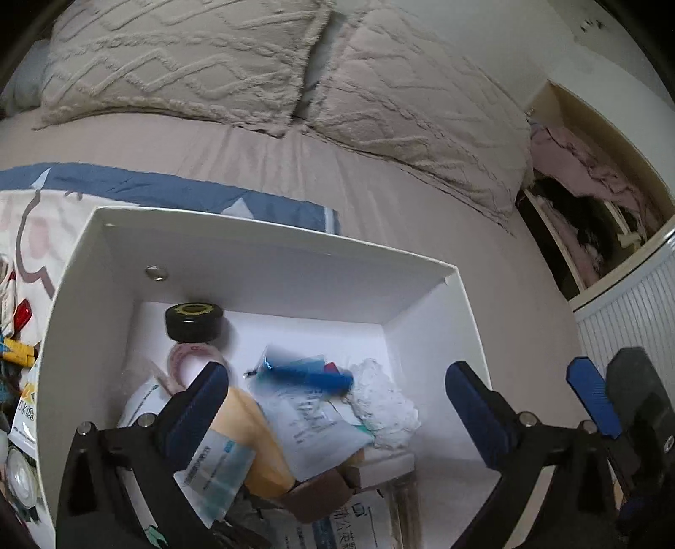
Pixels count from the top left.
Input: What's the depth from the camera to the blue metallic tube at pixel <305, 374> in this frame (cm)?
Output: 18.2 cm
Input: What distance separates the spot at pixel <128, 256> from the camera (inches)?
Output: 5.4 in
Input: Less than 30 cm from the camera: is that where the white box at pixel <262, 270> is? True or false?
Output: true
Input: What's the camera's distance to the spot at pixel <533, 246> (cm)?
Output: 70.9 cm
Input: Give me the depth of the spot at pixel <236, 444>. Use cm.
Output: 13.5 cm
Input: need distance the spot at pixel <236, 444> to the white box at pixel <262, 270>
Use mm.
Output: 118 mm
